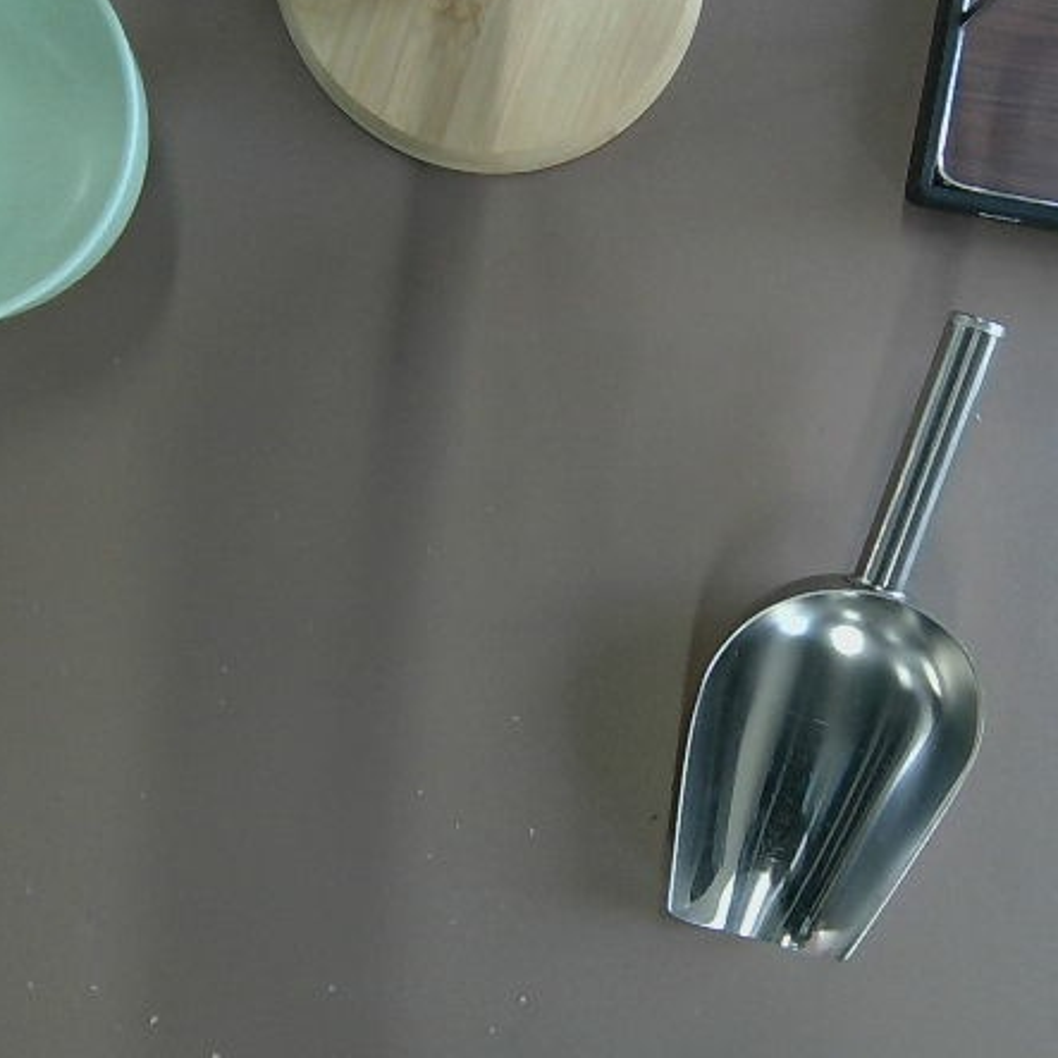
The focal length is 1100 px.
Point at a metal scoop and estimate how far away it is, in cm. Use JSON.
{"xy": [832, 763], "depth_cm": 38.8}
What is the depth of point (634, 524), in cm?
40.3
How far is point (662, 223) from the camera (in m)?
0.399
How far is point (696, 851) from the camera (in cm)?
39.9
